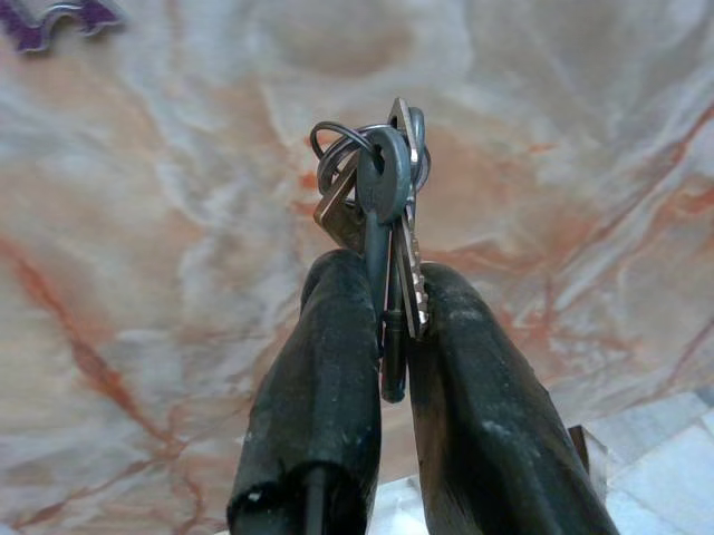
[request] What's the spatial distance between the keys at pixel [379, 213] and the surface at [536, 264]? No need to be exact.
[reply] 11 inches.
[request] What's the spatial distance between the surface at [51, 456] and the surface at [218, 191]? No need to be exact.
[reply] 11 inches.
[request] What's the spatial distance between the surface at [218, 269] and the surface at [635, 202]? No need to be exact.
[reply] 12 inches.
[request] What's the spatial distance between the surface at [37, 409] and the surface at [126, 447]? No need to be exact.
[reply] 3 inches.
